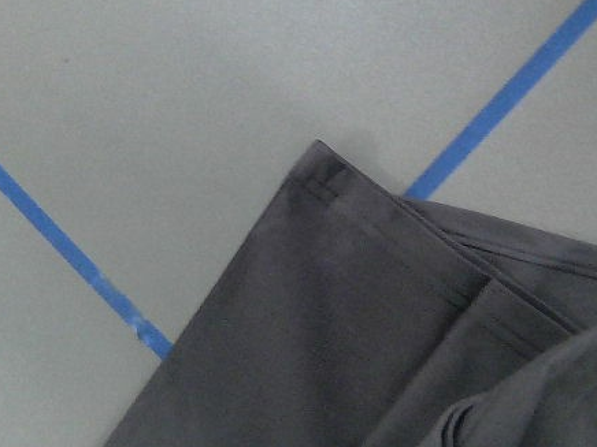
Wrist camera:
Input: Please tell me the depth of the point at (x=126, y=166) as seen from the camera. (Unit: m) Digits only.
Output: 0.333
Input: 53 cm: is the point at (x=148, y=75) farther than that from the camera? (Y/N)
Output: N
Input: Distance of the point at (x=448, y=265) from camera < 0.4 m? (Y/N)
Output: Y
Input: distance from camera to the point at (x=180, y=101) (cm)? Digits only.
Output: 32.5
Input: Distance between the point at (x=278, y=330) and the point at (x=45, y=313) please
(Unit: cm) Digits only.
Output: 13.4
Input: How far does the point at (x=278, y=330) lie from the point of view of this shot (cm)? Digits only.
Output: 30.5
